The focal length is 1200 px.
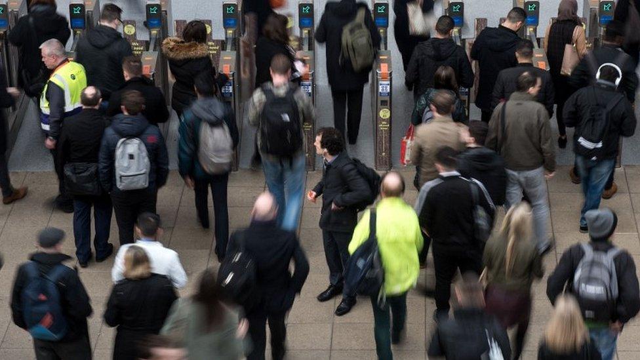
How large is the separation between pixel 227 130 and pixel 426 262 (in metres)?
2.07

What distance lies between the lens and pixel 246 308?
8.27 meters

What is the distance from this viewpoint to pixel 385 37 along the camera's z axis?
1333 centimetres

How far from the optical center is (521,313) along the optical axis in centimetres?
848

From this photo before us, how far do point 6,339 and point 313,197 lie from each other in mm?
2676

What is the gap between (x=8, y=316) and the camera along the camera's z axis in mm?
9797

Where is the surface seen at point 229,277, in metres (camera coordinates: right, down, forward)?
(-0.61, 0.65, 8.07)

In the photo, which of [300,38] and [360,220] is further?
[300,38]

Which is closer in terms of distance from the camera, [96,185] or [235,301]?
[235,301]

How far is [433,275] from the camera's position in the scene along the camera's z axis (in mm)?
10312

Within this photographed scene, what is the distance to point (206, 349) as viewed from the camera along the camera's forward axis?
23.2 feet

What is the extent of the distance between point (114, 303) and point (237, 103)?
15.5ft

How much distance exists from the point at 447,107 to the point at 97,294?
10.9ft

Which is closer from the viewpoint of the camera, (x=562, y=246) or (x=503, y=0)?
(x=562, y=246)

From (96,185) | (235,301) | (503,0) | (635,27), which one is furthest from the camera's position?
(503,0)

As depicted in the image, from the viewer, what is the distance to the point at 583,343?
23.2 feet

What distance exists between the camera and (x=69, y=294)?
317 inches

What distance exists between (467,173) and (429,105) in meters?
1.45

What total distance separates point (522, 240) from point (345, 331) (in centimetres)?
198

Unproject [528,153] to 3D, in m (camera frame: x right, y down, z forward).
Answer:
(1.76, -0.23, 10.12)

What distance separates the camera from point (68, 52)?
41.1 feet

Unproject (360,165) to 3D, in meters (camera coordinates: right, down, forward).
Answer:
(0.32, -0.11, 9.35)

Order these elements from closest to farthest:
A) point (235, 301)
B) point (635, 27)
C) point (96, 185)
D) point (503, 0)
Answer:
point (235, 301) → point (96, 185) → point (635, 27) → point (503, 0)
